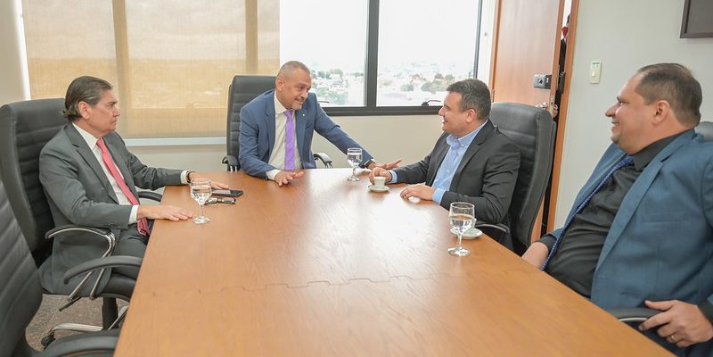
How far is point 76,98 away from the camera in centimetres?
224

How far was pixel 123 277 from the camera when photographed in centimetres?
203

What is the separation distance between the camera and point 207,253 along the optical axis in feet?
5.20

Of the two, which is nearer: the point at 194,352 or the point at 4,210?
the point at 194,352

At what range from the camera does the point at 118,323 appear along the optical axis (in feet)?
7.29

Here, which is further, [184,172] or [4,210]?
[184,172]

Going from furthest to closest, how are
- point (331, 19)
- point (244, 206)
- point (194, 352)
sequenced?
point (331, 19), point (244, 206), point (194, 352)

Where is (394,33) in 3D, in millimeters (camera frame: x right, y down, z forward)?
(308, -1180, 4344)

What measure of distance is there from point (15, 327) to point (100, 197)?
36.5 inches

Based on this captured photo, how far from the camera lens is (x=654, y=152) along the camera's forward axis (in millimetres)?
1728

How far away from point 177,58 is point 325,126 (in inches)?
50.4

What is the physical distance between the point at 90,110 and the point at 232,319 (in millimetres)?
1489

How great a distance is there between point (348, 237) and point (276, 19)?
8.51 ft

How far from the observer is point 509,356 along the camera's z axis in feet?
3.45

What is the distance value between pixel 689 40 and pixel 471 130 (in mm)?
1323

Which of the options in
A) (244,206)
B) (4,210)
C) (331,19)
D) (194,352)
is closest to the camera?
(194,352)

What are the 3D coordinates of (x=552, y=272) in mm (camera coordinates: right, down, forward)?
(705, 339, 1921)

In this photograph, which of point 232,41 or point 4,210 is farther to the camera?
point 232,41

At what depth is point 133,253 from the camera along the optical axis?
2152 millimetres

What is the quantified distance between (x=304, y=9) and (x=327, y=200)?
232cm

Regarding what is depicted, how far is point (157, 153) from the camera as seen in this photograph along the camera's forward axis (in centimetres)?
394

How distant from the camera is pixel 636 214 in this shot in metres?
1.63

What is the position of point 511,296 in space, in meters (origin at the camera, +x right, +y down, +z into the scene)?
(0.38, 0.29, 1.33)
